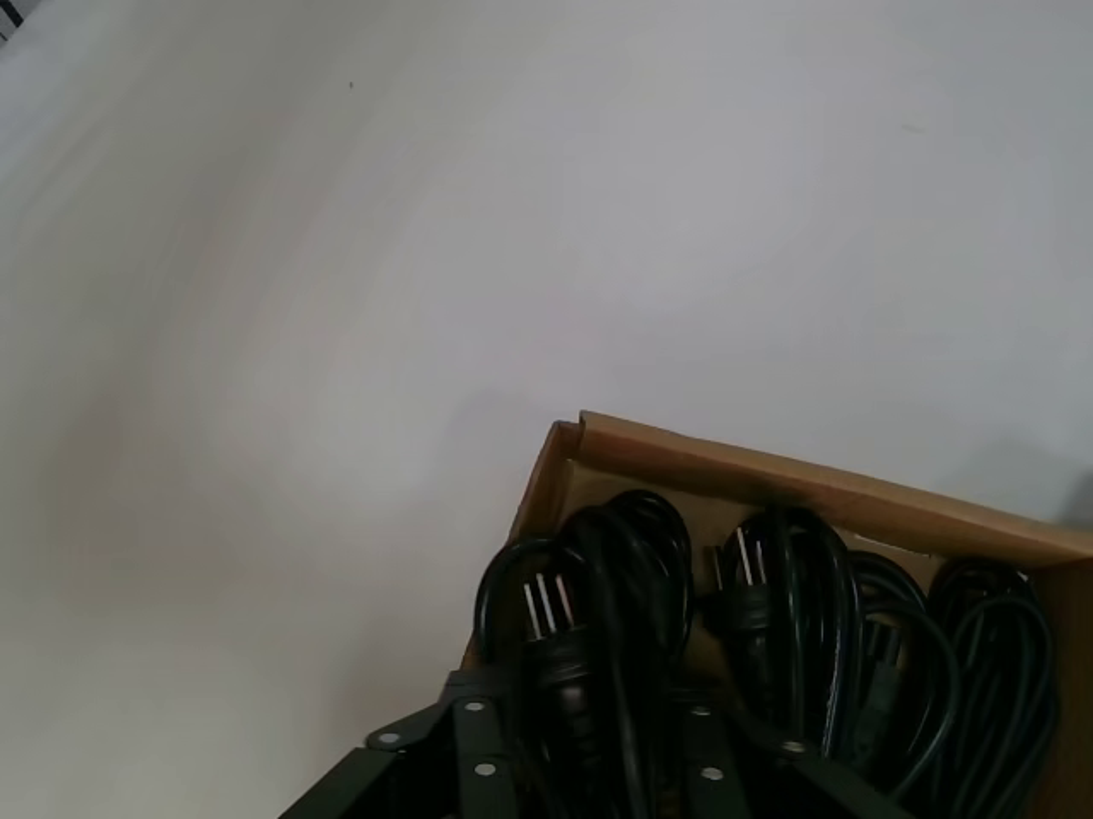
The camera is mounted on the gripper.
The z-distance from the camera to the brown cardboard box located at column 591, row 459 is 25 cm.
